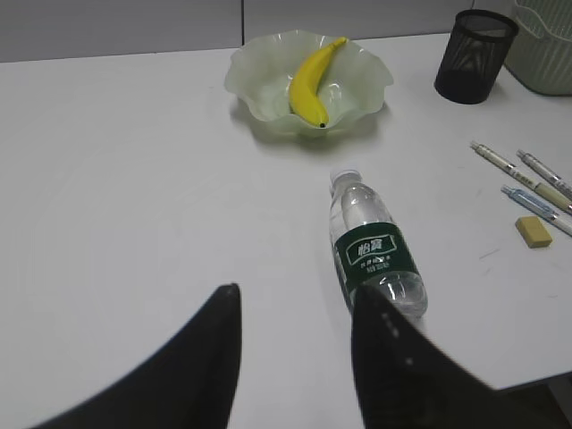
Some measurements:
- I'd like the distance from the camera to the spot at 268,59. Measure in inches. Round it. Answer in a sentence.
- Measured from the camera, the spot at 268,59 is 24 in away.
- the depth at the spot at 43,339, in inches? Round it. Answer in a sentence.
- The estimated depth of the spot at 43,339 from the camera is 14 in.
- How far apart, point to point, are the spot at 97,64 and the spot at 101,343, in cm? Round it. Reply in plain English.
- Straight-line distance, the spot at 97,64 to the spot at 101,343: 44 cm.
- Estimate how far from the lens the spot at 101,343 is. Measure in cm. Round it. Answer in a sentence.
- In this image, the depth of the spot at 101,343 is roughly 36 cm.
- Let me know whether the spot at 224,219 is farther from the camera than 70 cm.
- Nope
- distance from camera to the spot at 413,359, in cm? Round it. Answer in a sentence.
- In this image, the depth of the spot at 413,359 is roughly 8 cm.
